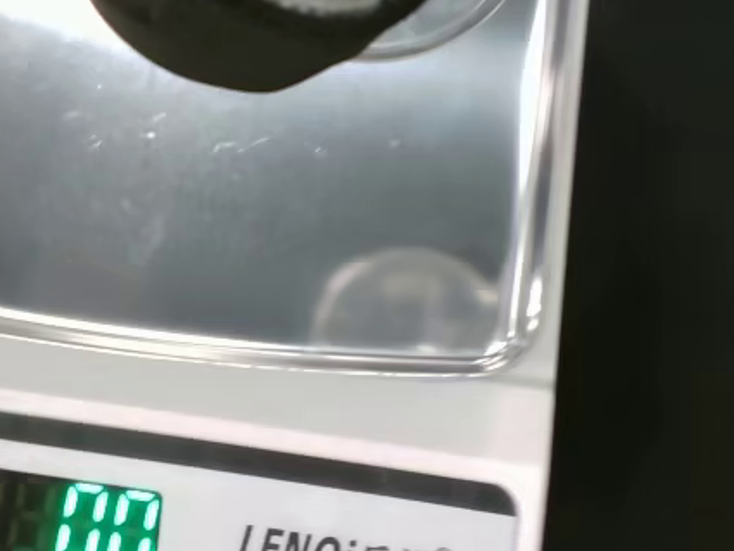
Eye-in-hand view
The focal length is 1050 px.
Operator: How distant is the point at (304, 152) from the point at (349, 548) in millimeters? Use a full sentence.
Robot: The distance separating the point at (349, 548) and the point at (304, 152) is roughly 91mm.
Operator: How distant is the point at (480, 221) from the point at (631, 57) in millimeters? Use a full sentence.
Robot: The distance separating the point at (631, 57) and the point at (480, 221) is roughly 117mm.
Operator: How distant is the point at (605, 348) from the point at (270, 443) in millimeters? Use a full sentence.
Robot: The distance separating the point at (270, 443) and the point at (605, 348) is roughly 108mm.
